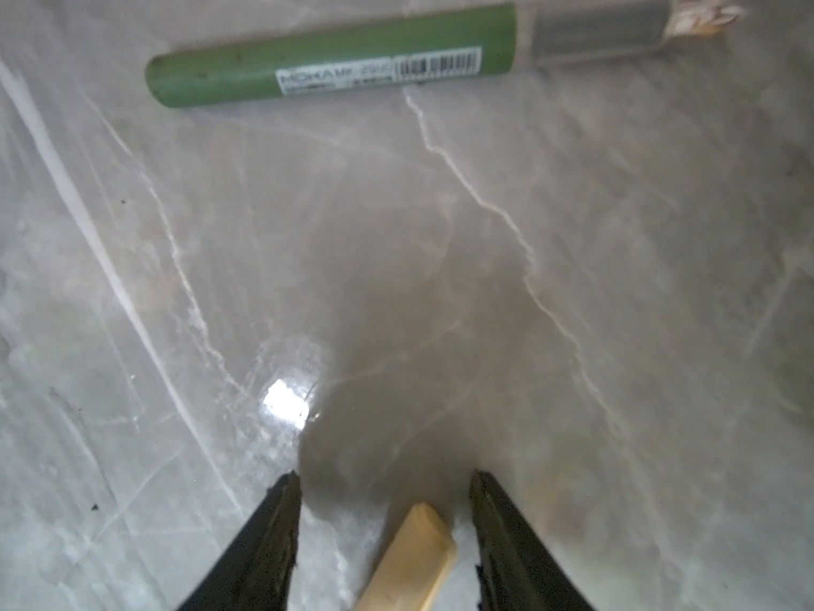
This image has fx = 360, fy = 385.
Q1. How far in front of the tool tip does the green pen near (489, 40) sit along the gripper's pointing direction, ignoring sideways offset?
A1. 2.4 cm

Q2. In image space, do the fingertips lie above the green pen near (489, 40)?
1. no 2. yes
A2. 1

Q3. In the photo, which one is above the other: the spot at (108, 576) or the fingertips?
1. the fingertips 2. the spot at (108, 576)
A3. 1

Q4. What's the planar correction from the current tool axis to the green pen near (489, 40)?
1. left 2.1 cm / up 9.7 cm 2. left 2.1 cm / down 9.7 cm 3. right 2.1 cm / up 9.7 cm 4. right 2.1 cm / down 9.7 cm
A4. 3

